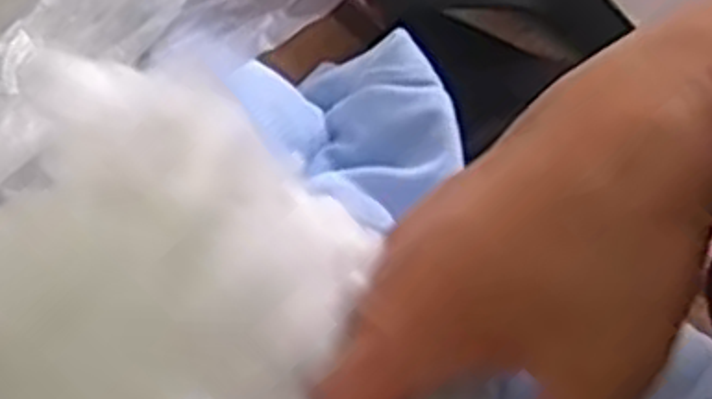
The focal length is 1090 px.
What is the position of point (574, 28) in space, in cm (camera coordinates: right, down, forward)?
(9.6, -7.5, 49.4)

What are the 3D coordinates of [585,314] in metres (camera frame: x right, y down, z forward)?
(0.052, 0.027, 0.254)

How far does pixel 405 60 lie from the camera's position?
459 millimetres

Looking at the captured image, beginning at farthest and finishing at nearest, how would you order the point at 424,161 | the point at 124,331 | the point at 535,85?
1. the point at 535,85
2. the point at 424,161
3. the point at 124,331

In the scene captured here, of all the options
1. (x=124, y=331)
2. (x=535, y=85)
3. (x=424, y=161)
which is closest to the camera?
(x=124, y=331)

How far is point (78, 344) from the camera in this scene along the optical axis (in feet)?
0.762

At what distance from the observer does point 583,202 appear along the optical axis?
24.9 cm

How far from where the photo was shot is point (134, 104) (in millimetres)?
235

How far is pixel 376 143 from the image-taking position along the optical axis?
17.49 inches

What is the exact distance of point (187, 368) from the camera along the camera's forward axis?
24.2cm

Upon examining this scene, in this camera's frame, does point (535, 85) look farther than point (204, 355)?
Yes

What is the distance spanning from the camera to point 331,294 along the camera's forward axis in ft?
0.894

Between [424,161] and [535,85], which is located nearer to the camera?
[424,161]

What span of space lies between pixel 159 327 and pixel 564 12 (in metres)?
0.306

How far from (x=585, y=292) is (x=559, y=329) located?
1.1 cm

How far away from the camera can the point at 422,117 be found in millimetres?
443

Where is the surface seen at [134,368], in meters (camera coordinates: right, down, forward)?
(-0.049, 0.037, 0.236)

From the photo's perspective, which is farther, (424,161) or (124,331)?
(424,161)

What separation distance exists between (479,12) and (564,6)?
0.037 m

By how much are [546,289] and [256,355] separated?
0.069m

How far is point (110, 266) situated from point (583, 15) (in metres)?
0.312

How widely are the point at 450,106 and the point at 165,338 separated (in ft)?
0.756

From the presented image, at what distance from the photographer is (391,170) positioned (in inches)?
17.14
